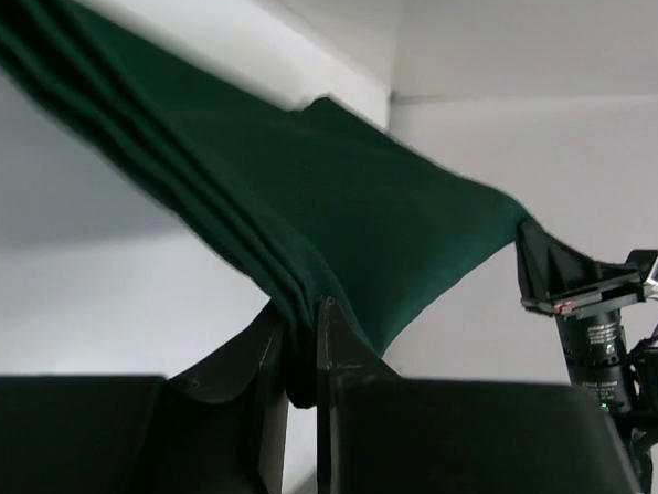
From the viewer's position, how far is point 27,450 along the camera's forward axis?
1.19 inches

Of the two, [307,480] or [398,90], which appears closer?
[307,480]

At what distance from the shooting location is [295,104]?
60.9cm

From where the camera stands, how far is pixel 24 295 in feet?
1.02

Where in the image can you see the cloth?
[331, 207]

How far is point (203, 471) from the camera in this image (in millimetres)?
56

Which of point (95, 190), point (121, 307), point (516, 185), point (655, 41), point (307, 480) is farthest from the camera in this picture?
point (516, 185)

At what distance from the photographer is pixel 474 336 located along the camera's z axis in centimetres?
91.1

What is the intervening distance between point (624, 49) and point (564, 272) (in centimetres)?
34.2

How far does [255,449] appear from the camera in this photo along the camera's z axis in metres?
0.08

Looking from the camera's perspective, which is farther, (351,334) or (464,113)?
(464,113)

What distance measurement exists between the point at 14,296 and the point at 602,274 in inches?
20.22

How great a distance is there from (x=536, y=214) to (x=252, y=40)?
620mm

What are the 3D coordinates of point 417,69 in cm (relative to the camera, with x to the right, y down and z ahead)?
(14.7, -29.3, 72.2)

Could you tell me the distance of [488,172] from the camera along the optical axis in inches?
34.83

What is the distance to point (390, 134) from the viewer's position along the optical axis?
98.0 cm

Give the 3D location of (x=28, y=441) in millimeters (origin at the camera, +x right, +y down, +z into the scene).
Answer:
(-22, 14, 31)

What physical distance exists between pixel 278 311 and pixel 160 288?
0.33 m
